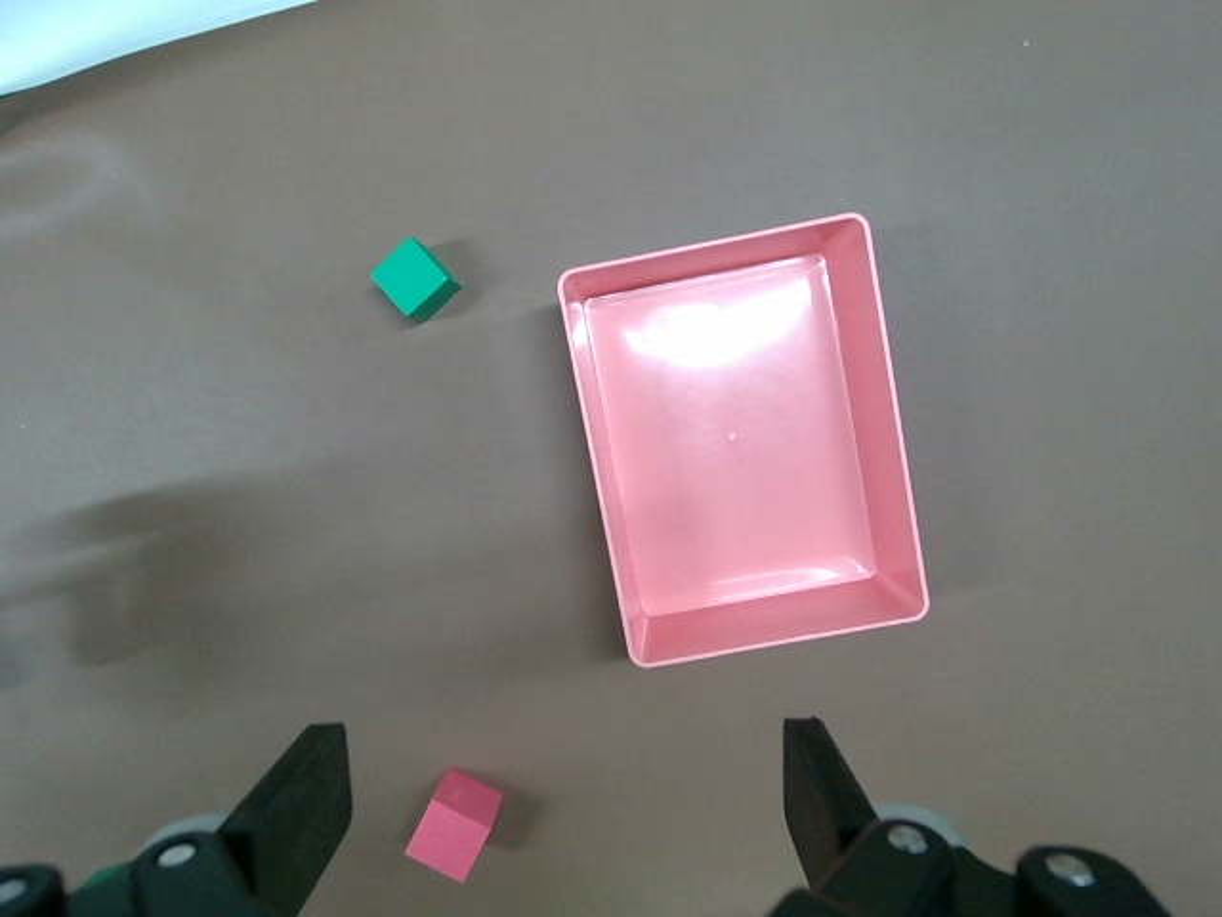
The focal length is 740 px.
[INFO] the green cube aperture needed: 5.7 cm
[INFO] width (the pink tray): 25.2 cm
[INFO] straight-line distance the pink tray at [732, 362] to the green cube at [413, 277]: 28.5 cm
